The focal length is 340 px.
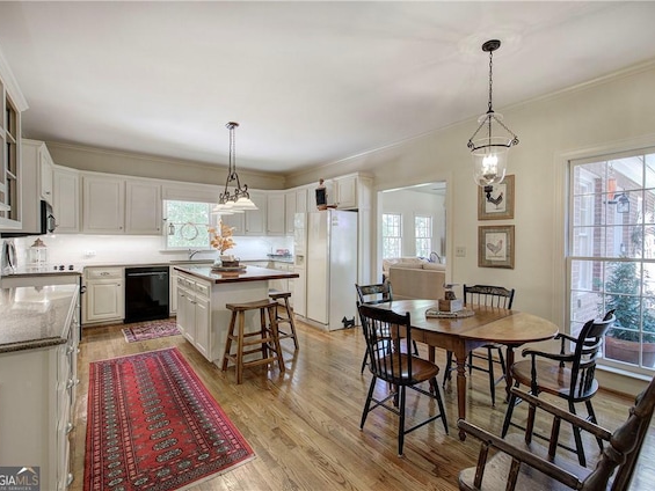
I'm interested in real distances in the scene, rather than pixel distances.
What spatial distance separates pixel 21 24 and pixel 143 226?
3552 millimetres

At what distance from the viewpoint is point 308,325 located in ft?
17.0

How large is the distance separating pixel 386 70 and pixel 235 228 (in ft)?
14.4

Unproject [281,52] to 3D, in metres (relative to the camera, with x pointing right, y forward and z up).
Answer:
(-0.34, 2.57, 1.45)

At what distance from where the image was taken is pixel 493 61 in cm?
265

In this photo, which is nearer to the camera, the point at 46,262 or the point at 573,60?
the point at 573,60

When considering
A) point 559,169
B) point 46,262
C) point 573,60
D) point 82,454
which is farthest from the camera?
point 46,262

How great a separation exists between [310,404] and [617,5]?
341 centimetres

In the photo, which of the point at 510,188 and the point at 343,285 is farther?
the point at 343,285

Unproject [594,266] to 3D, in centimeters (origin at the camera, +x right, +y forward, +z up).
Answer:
(245, 305, -20)

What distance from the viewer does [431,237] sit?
9.89 metres

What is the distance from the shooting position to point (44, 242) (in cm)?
499

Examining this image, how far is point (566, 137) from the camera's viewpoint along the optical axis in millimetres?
3098

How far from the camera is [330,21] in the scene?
2.20 m

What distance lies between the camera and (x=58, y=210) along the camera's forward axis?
4827mm

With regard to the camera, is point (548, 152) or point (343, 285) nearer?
point (548, 152)

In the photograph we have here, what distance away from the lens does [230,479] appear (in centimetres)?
193

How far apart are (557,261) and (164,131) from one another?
15.5 ft

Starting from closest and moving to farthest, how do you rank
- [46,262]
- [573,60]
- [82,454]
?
1. [82,454]
2. [573,60]
3. [46,262]

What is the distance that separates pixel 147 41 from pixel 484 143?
325 centimetres

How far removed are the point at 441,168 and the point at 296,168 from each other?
125 inches

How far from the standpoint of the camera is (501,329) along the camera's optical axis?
225 cm

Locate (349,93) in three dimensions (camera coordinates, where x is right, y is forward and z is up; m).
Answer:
(0.21, 3.23, 1.45)
